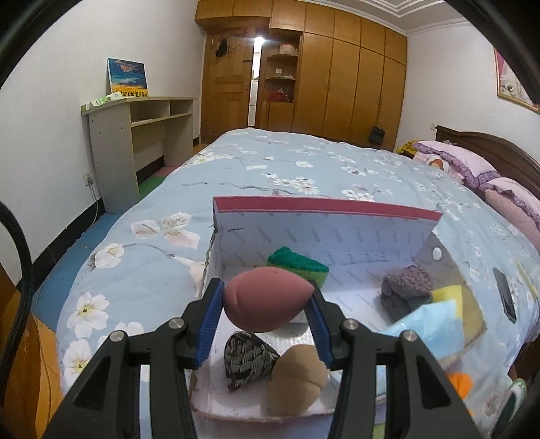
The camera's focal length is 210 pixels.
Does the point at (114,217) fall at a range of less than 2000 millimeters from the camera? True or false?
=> True.
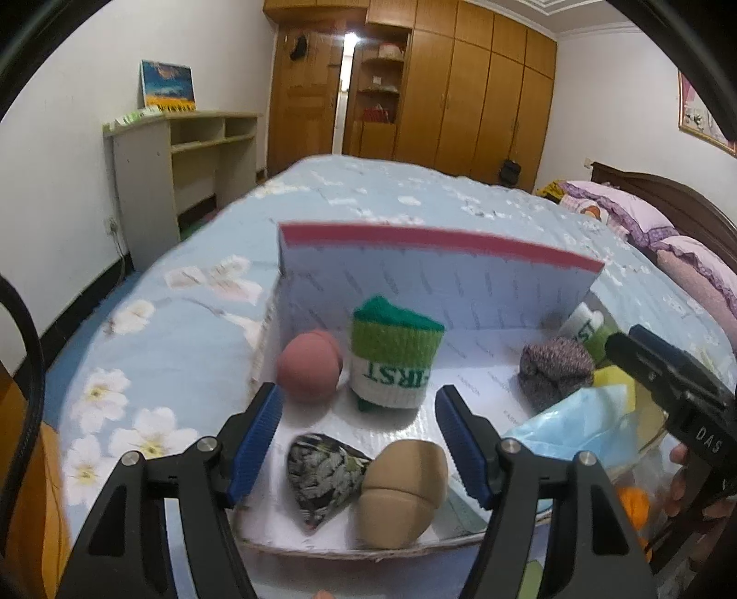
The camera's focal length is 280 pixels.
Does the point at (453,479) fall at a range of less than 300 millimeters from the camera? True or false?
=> True.
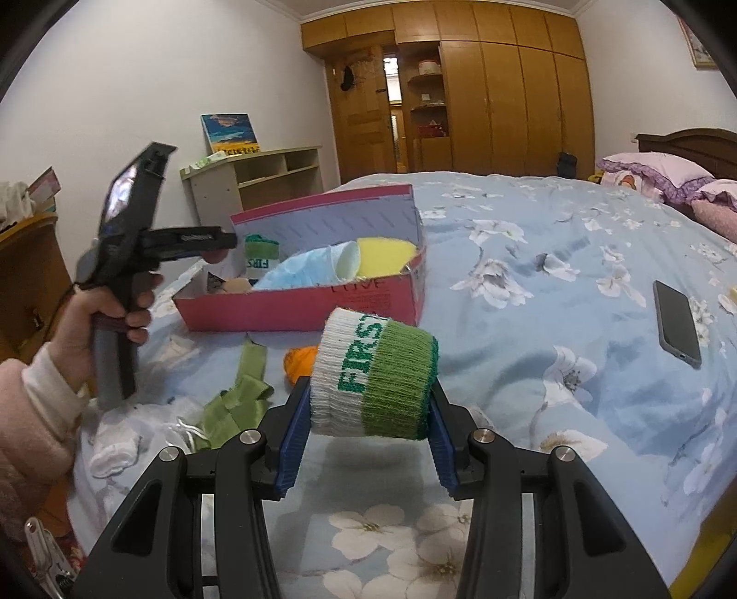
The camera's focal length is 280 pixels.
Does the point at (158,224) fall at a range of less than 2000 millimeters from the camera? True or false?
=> True.
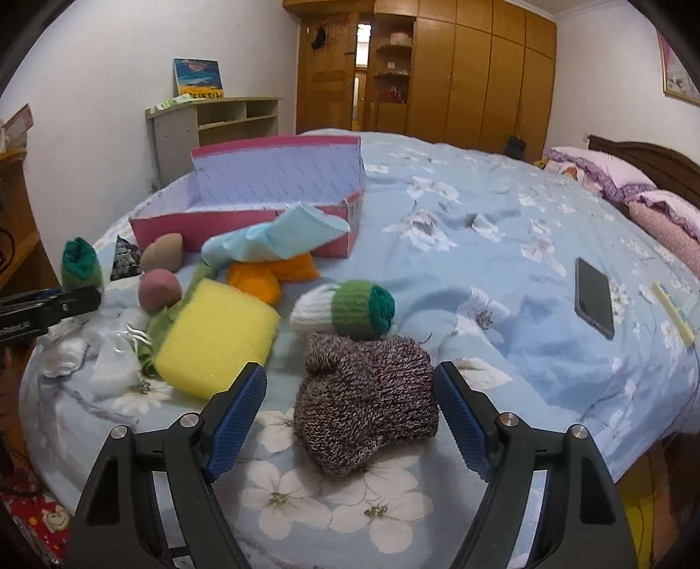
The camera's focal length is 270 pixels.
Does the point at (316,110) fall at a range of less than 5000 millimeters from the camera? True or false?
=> True.
